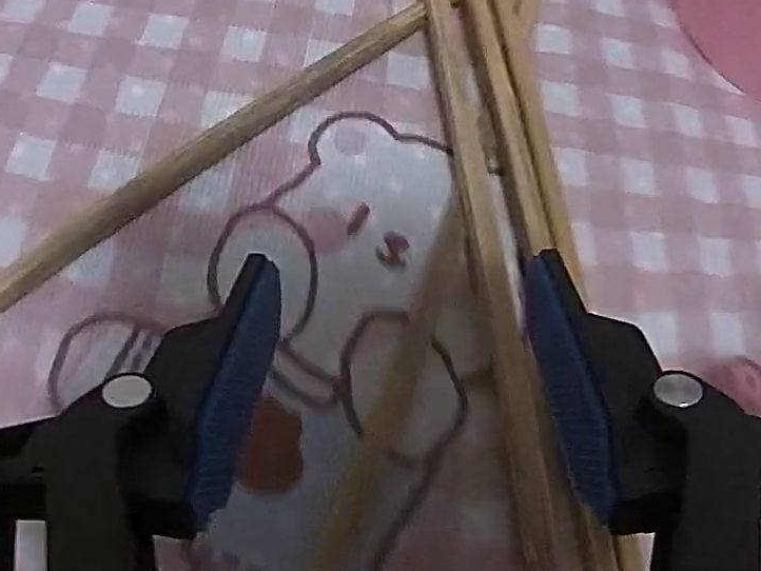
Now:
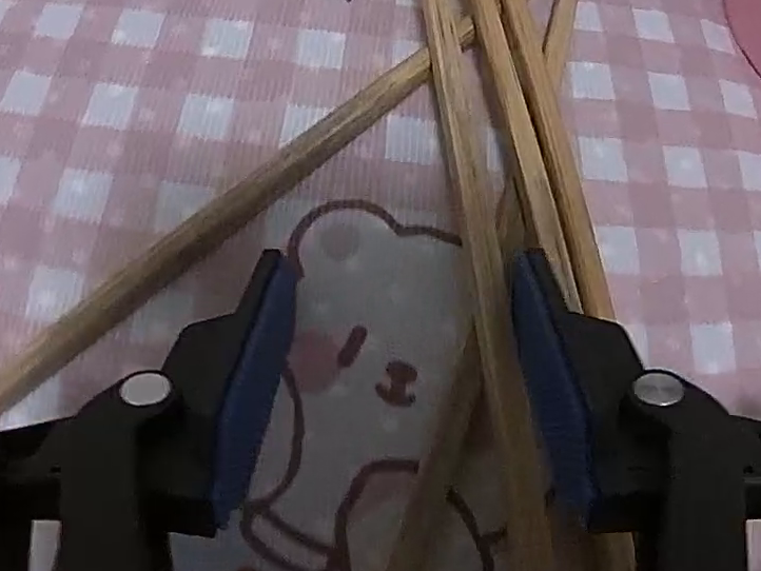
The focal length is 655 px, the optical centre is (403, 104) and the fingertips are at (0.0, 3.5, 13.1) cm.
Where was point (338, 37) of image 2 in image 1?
out of view
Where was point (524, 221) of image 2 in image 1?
[497, 138]
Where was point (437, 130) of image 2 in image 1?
[430, 65]
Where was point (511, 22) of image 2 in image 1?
out of view
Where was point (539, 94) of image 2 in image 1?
[511, 46]
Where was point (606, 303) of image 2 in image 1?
[562, 208]
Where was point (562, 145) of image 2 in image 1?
[529, 86]
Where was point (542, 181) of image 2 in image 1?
[512, 111]
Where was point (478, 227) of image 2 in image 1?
[463, 137]
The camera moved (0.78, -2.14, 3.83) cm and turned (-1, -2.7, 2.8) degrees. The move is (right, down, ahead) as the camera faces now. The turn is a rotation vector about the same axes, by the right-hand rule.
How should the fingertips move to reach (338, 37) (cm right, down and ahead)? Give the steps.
Match in image 1: out of view, so can't triangulate
Estimated depth ≈ 16.7 cm
Right of the camera = (x − centre x) × depth ÷ focal length = (338 − 403) × 16.7 ÷ 655 = -1.7 cm
Down from the camera = (y − centre y) × depth ÷ focal length = (37 − 104) × 16.7 ÷ 655 = -1.7 cm
Offset = (right, down, depth) − fingertips = (-1.7, -1.7, 16.7) − (0.0, 3.5, 13.1) = (-1.7, -5.2, 3.6) cm
Between the fingers? no
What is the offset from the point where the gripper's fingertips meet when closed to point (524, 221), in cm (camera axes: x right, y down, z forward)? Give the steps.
Match in image 1: (497, 138)
Lens distortion: small
Without the rotation = (497, 138) rotated by (1, 2.7, -2.8) degrees = (530, 121)
Shift in y = 121 − 221 = -100 px
Pixels from centre = 121 − 104 = 17 px
Depth = (focal length × move down − pixels from centre × move ahead) ÷ shift = (655 × (-2.14) − 17 × 3.83) ÷ (-100) = (-1401.7 − 65.11) ÷ (-100) = -1466.81 ÷ (-100) = 14.7 cm
Right of the camera = (x − centre x) × depth ÷ focal length = (524 − 403) × 14.7 ÷ 655 = 2.7 cm
Down from the camera = (y − centre y) × depth ÷ focal length = (221 − 104) × 14.7 ÷ 655 = 2.6 cm
Offset = (right, down, depth) − fingertips = (2.7, 2.6, 14.7) − (0.0, 3.5, 13.1) = (2.7, -0.9, 1.6) cm
Between the fingers? no
